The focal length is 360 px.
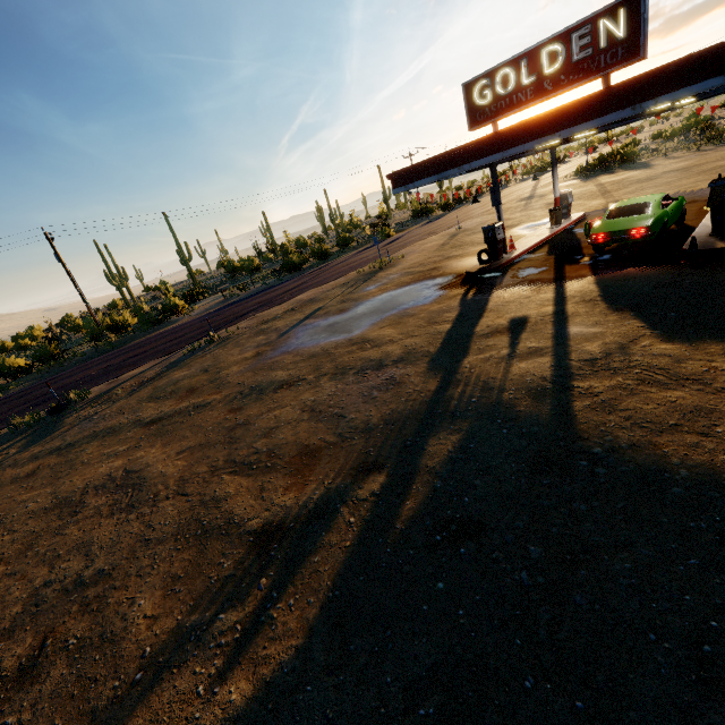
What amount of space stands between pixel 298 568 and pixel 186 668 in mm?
1496

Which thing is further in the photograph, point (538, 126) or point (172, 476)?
point (538, 126)

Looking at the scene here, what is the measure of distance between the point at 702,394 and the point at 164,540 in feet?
28.4

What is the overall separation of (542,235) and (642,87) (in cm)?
1003

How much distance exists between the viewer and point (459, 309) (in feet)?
39.1

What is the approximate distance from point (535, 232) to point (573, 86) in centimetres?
903

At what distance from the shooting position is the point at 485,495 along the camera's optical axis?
489 cm

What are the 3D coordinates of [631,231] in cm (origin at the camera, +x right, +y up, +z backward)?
(871, 424, -1173)

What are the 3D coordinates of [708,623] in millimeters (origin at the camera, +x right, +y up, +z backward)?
(2883, -2175, -3020)

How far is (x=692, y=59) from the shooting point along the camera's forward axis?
7.89 metres

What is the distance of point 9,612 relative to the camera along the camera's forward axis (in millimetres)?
5477

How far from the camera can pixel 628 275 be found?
10352 mm

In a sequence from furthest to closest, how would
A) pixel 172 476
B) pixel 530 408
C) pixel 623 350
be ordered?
1. pixel 172 476
2. pixel 623 350
3. pixel 530 408

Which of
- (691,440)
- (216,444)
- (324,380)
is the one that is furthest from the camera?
(324,380)

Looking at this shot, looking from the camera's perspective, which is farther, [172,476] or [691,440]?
[172,476]

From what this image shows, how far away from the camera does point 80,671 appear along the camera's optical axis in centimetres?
432

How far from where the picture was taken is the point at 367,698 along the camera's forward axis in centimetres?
326

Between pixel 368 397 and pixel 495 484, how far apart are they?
377 cm

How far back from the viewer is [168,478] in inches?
300

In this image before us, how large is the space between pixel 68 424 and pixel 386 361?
1143 centimetres

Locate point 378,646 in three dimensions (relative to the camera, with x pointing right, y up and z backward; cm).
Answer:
(16, -284, -363)

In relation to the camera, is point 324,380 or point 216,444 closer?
point 216,444

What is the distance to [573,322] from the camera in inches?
342
